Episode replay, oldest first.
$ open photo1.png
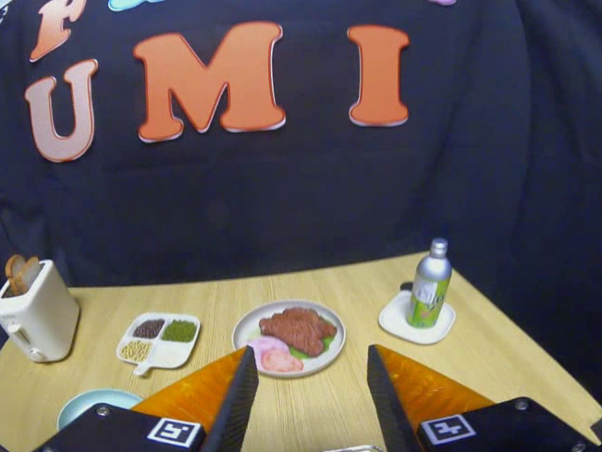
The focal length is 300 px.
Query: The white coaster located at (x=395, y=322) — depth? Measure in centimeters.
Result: approximately 55.0 centimeters
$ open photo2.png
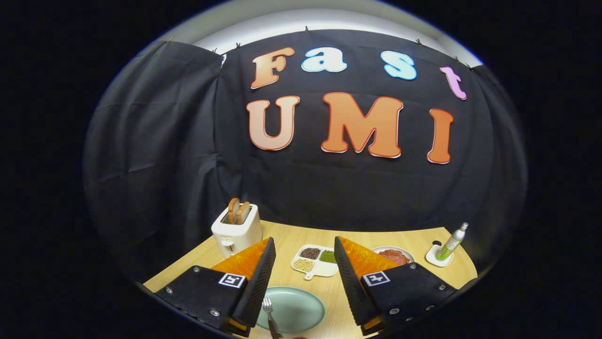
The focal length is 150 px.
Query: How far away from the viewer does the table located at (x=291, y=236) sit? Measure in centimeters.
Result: approximately 66.9 centimeters
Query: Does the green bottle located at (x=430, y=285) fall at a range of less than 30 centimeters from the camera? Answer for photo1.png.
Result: no
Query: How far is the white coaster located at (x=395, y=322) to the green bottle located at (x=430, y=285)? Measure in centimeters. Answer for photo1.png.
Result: approximately 13.1 centimeters
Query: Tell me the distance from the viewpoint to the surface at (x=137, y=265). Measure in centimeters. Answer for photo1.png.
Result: approximately 81.9 centimeters
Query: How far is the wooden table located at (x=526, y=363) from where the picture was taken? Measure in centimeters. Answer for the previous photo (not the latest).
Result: approximately 37.4 centimeters
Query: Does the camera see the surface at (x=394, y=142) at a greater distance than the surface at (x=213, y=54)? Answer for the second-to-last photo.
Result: yes
